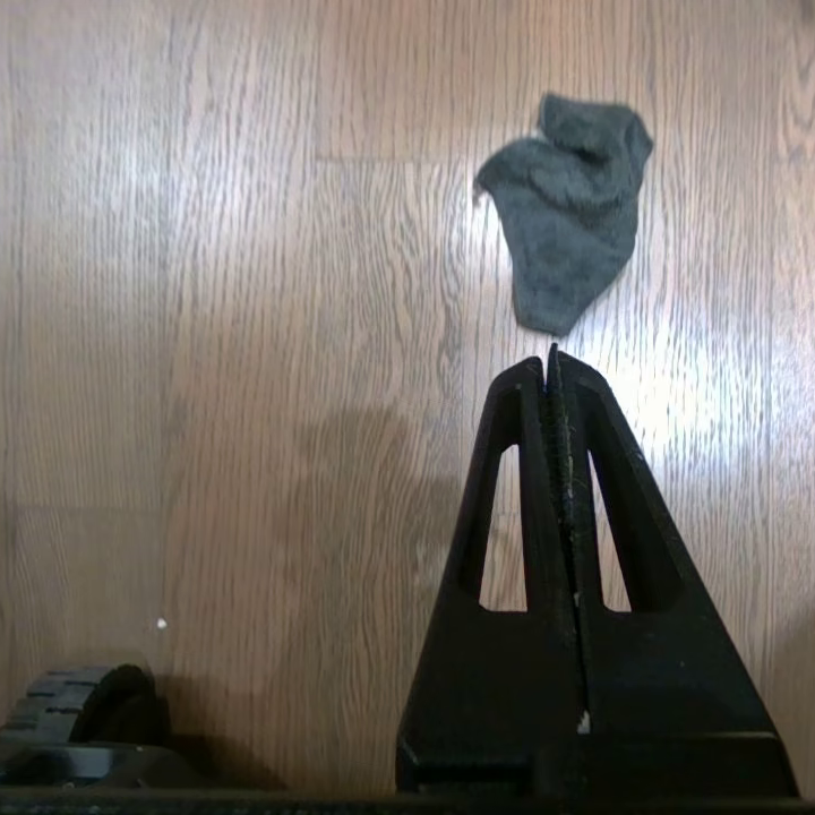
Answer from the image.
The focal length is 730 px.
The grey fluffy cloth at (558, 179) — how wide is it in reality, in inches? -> Looks like 4.6 in.
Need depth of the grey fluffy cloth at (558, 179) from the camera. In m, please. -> Approximately 0.567 m.
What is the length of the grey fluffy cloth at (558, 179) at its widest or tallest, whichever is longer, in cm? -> Maybe 17.9 cm.
